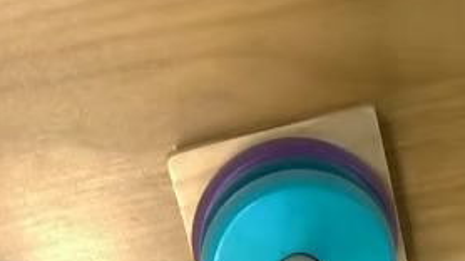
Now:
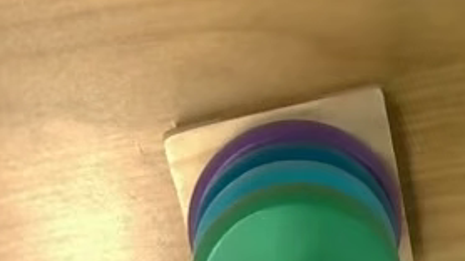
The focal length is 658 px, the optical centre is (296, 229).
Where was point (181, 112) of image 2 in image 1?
[182, 136]
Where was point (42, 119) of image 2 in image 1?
[47, 146]
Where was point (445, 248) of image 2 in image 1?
[440, 260]
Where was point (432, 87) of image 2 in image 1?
[421, 105]
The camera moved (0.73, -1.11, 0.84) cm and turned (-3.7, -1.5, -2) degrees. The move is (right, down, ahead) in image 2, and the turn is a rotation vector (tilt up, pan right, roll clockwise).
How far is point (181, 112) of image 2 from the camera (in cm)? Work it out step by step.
In image 1: (182, 136)
Lens distortion: small
Without the rotation = (182, 136) rotated by (3.7, 1.5, 2) degrees = (203, 89)
Shift in y = 89 - 112 = -23 px
Pixels from centre = 89 - 229 = -140 px
Depth = (focal length * move down - pixels from centre * move ahead) / shift = (658 * (-1.11) - (-140) * 0.84) / (-23) = (-730.38 - (-117.6)) / (-23) = -612.78 / (-23) = 26.6 cm
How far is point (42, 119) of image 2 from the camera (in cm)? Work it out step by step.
In image 1: (47, 146)
Lens distortion: small
Without the rotation = (47, 146) rotated by (3.7, 1.5, 2) degrees = (68, 95)
Shift in x = 68 - 42 = 26 px
Pixels from centre = 68 - 296 = -228 px
Depth = (focal length * move right - pixels from centre * move ahead) / shift = (658 * 0.73 - (-228) * 0.84) / 26 = (480.34 - (-191.52)) / 26 = 671.86 / 26 = 25.8 cm
